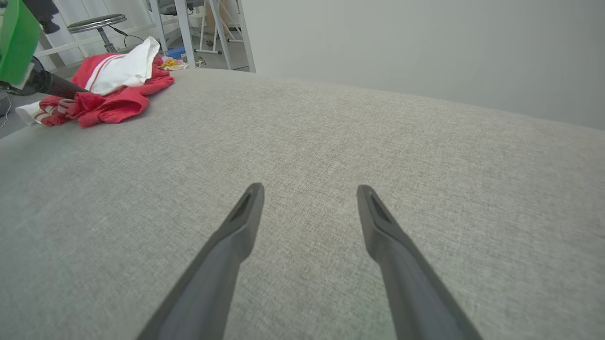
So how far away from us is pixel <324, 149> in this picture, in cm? 18.7 cm
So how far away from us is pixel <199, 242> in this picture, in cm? 13.4 cm
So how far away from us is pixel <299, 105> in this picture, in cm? 26.0 cm
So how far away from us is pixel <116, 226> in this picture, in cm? 15.3 cm
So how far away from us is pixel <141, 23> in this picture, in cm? 245.6 cm
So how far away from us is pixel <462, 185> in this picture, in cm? 14.4 cm
